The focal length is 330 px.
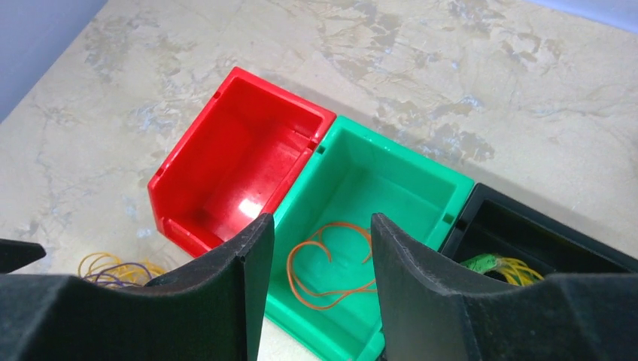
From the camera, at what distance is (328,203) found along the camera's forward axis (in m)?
0.331

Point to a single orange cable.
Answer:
(342, 224)

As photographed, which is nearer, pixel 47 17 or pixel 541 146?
pixel 541 146

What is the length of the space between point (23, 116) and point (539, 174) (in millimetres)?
670

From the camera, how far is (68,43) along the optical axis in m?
0.506

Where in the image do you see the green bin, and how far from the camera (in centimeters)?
(390, 165), 28.3 centimeters

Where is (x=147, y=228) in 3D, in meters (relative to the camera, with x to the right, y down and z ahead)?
(-0.204, 0.049, 0.374)

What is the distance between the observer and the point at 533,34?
1.136 feet

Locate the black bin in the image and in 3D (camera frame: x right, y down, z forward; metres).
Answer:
(527, 226), at (0.144, 0.029, 0.231)

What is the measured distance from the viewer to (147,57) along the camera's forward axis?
0.455 meters

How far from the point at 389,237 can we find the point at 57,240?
453mm

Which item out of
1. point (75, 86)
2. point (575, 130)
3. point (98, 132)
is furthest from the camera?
point (75, 86)

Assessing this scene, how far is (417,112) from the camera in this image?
34.7 centimetres

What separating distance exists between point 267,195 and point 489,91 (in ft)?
0.847

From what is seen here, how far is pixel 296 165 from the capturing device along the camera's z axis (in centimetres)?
27.1

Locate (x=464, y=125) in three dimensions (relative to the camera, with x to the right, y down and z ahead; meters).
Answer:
(0.142, -0.062, 0.333)

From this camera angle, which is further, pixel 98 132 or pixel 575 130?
pixel 98 132

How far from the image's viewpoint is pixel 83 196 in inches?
16.00

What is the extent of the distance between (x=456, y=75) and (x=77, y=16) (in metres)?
0.586

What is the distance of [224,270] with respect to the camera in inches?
3.22
